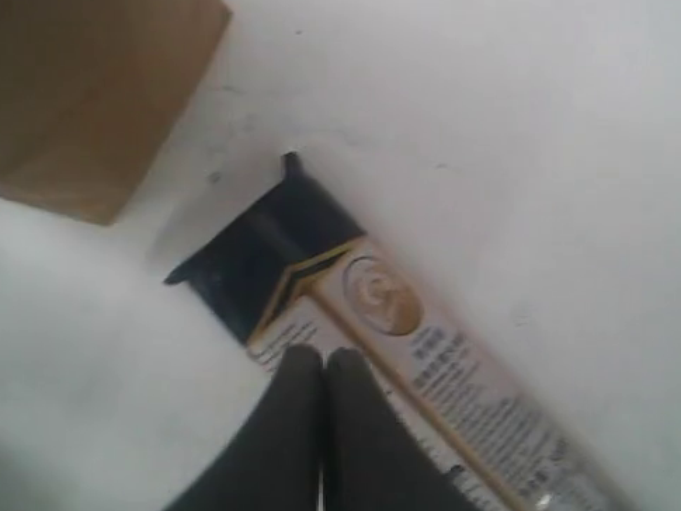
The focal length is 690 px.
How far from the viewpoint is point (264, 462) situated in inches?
3.22

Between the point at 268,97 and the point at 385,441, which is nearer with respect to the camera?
the point at 385,441

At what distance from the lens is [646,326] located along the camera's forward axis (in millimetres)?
381

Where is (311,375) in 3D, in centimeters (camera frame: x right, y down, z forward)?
(-0.4, 1.8, 10.5)

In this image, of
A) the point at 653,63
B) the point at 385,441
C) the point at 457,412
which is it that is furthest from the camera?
the point at 653,63

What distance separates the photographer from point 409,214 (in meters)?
0.381

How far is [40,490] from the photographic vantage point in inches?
14.21

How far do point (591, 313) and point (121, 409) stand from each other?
25.5 centimetres

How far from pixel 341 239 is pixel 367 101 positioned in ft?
0.285

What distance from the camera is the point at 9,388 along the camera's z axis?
36.4cm

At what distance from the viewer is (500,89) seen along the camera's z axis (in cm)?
39.0

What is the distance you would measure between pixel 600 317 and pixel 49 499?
0.992 feet

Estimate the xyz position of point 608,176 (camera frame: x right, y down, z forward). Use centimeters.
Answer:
(14.9, -4.4, 38.8)

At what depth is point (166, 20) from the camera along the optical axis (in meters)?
0.282

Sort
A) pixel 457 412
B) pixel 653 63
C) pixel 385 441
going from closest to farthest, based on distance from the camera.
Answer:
pixel 385 441 < pixel 457 412 < pixel 653 63

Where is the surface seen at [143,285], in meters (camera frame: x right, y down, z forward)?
(-0.106, 0.016, 0.371)

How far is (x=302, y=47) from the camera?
0.387 meters

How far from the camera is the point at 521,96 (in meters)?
0.390

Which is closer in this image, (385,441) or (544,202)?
(385,441)

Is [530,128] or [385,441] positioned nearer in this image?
[385,441]

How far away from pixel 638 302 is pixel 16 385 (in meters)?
0.333

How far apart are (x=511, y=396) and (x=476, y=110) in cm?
15.6

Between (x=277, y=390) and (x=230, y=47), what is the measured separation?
321 millimetres
